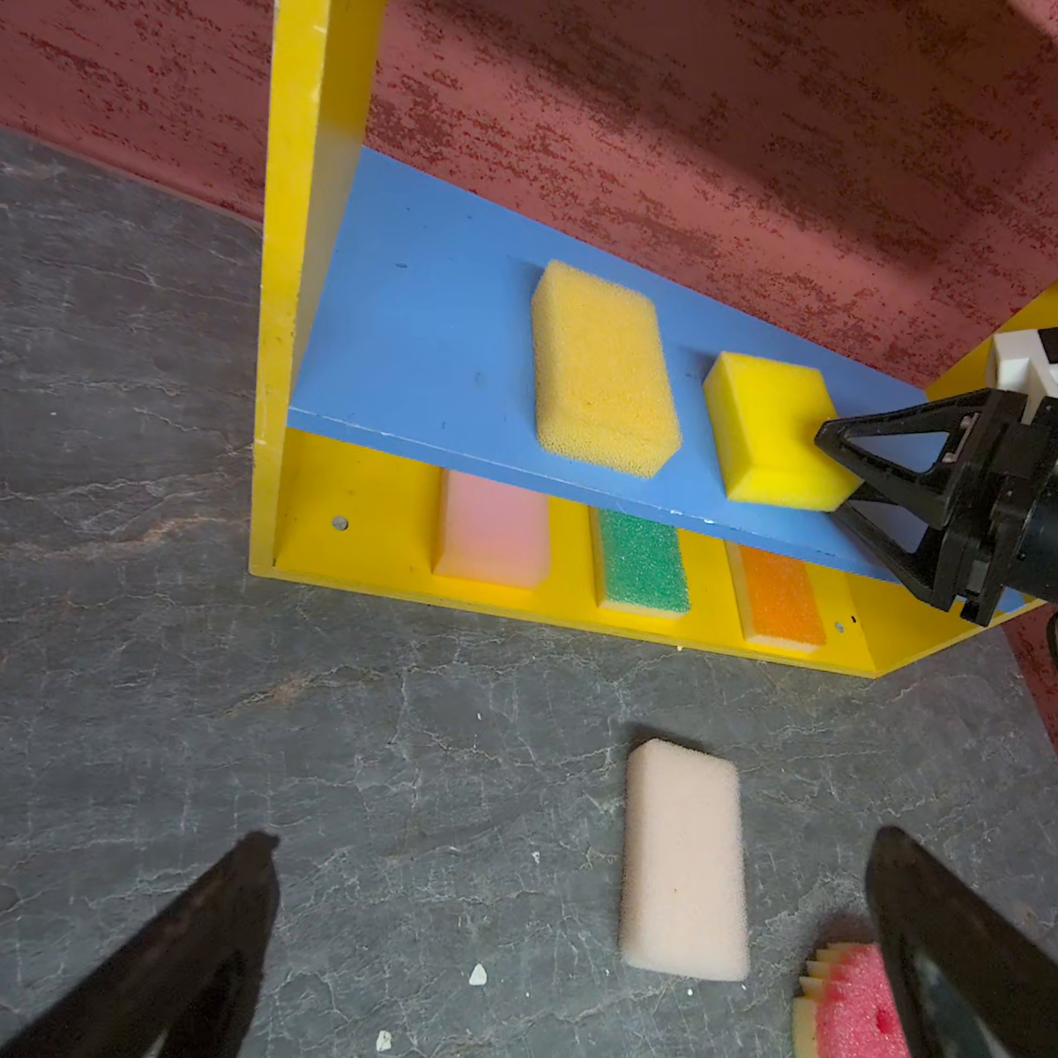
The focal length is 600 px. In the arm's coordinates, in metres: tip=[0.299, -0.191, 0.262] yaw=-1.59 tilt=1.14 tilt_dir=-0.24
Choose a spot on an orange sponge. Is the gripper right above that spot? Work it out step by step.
Orange sponge: pixel (769, 578)
Spot straight below the gripper: (330, 950)
Offset right in the image ≈ 0.290 m
Offset up in the image ≈ 0.242 m
Image right, in the arm's axes = (cos(yaw), sin(yaw)) = (cos(-1.59), sin(-1.59)) = (-0.019, -1.000)
Image up, in the arm's axes = (-sin(yaw), cos(yaw)) = (1.000, -0.019)
Move = offset right × image right + offset up × image up = 0.290 × (-0.019, -1.000) + 0.242 × (1.000, -0.019) = (0.236, -0.295) m
Goal = tip + move = (0.299, -0.191) + (0.236, -0.295) = (0.535, -0.486) m
Length of the move = √(0.236² + (-0.295)²) = 0.378 m
Lined up (within 0.02 m)? 0.378 ≥ 0.02, so no
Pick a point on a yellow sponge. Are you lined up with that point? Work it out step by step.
Yellow sponge: pixel (605, 391)
Spot straight below the gripper: (330, 950)
Offset right in the image ≈ 0.060 m
Offset up in the image ≈ 0.209 m
Image right, in the arm's axes = (cos(yaw), sin(yaw)) = (cos(-1.59), sin(-1.59)) = (-0.019, -1.000)
Image up, in the arm's axes = (-sin(yaw), cos(yaw)) = (1.000, -0.019)
Move = offset right × image right + offset up × image up = 0.060 × (-0.019, -1.000) + 0.209 × (1.000, -0.019) = (0.208, -0.064) m
Goal = tip + move = (0.299, -0.191) + (0.208, -0.064) = (0.507, -0.255) m
Length of the move = √(0.208² + (-0.064)²) = 0.218 m
Lined up (within 0.02 m)? 0.218 ≥ 0.02, so no
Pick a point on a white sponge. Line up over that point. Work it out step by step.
White sponge: pixel (681, 909)
Spot straight below the gripper: (330, 950)
Offset right in the image ≈ 0.180 m
Offset up in the image ≈ 0.018 m
Image right, in the arm's axes = (cos(yaw), sin(yaw)) = (cos(-1.59), sin(-1.59)) = (-0.019, -1.000)
Image up, in the arm's axes = (-sin(yaw), cos(yaw)) = (1.000, -0.019)
Move = offset right × image right + offset up × image up = 0.180 × (-0.019, -1.000) + 0.018 × (1.000, -0.019) = (0.015, -0.180) m
Goal = tip + move = (0.299, -0.191) + (0.015, -0.180) = (0.314, -0.371) m
Length of the move = √(0.015² + (-0.180)²) = 0.181 m
Lined up already (within 0.02 m)? 0.181 ≥ 0.02, so no
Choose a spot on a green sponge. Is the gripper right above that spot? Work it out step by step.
Green sponge: pixel (640, 563)
Spot straight below the gripper: (330, 950)
Offset right in the image ≈ 0.165 m
Offset up in the image ≈ 0.221 m
Image right, in the arm's axes = (cos(yaw), sin(yaw)) = (cos(-1.59), sin(-1.59)) = (-0.019, -1.000)
Image up, in the arm's axes = (-sin(yaw), cos(yaw)) = (1.000, -0.019)
Move = offset right × image right + offset up × image up = 0.165 × (-0.019, -1.000) + 0.221 × (1.000, -0.019) = (0.218, -0.169) m
Goal = tip + move = (0.299, -0.191) + (0.218, -0.169) = (0.517, -0.360) m
Length of the move = √(0.218² + (-0.169)²) = 0.276 m
Lined up (within 0.02 m)? 0.276 ≥ 0.02, so no
